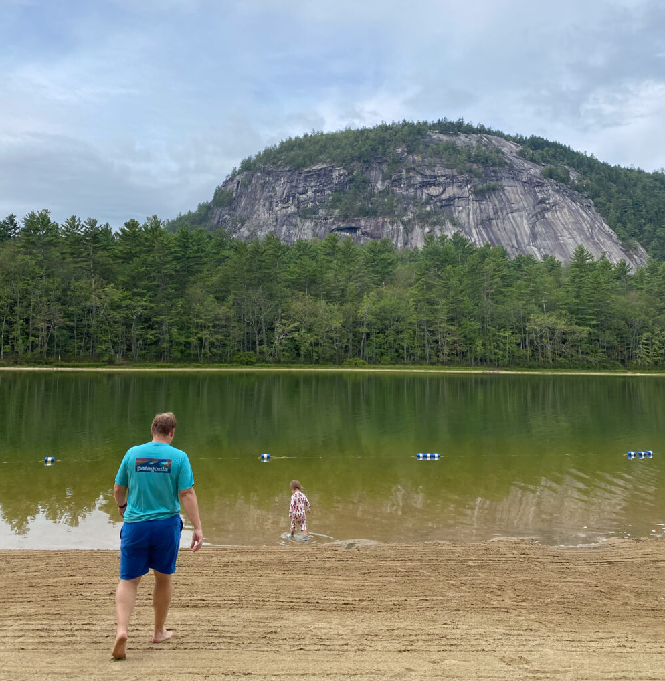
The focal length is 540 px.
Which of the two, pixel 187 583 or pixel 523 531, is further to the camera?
pixel 523 531

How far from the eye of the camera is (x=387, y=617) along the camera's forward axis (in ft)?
19.4

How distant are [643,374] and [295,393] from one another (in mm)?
61047

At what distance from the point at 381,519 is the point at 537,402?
2907 centimetres

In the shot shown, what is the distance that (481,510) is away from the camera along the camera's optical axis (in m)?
12.2

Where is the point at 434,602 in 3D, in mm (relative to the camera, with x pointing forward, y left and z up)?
(6427, -1206, -3097)

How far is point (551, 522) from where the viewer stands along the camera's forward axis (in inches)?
448

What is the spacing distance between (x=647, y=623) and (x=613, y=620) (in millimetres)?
338

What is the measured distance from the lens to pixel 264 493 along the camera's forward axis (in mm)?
13298

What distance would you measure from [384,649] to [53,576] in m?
4.67

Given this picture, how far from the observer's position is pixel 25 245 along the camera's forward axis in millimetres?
75245

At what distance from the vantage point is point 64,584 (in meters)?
6.82

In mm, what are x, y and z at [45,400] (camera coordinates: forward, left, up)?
(31660, 16671, -3493)

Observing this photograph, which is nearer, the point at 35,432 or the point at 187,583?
the point at 187,583

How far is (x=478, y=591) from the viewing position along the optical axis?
22.7 feet

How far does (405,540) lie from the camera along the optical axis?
32.6 feet

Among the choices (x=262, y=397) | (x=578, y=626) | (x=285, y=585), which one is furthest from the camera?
(x=262, y=397)

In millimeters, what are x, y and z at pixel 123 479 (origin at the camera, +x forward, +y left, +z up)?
(4982, 1914, -1279)

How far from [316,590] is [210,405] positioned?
25681 millimetres

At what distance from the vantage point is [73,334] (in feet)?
246

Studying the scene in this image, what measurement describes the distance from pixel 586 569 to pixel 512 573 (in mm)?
1262

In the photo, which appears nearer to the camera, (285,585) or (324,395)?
(285,585)

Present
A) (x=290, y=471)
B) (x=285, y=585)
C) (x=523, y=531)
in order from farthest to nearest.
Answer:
(x=290, y=471) → (x=523, y=531) → (x=285, y=585)
